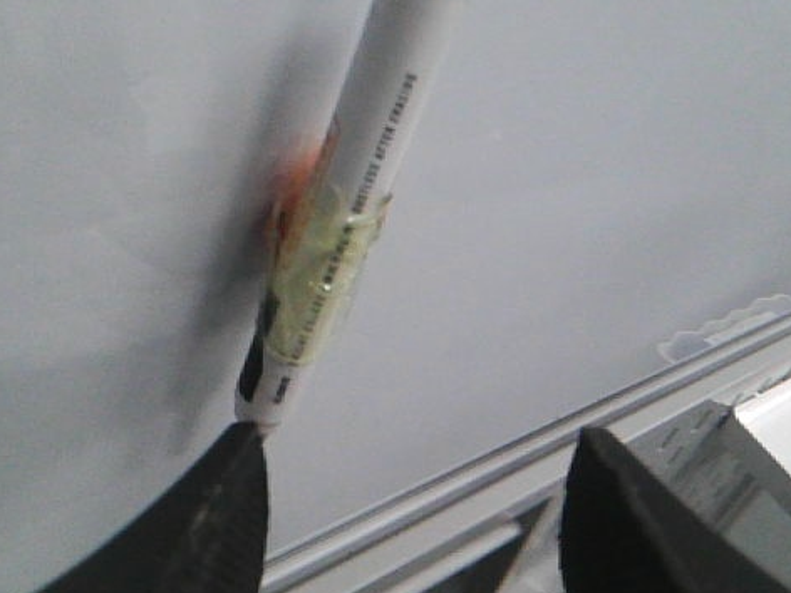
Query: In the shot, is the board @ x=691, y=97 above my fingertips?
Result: Yes.
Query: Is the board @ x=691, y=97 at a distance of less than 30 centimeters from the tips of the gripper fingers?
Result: yes
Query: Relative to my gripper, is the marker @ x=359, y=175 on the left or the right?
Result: To grasp the marker @ x=359, y=175, the jaws have to slide left.
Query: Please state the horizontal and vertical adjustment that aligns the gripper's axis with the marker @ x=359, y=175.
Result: To center the marker @ x=359, y=175 on the tool axis, the gripper moves 1.1 centimeters left and 3.1 centimeters up.
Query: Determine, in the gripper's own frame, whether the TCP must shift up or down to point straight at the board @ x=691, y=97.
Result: For pointing at the board @ x=691, y=97, the required vertical shift in the gripper frame is up.
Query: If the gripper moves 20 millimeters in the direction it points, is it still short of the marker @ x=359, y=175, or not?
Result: yes
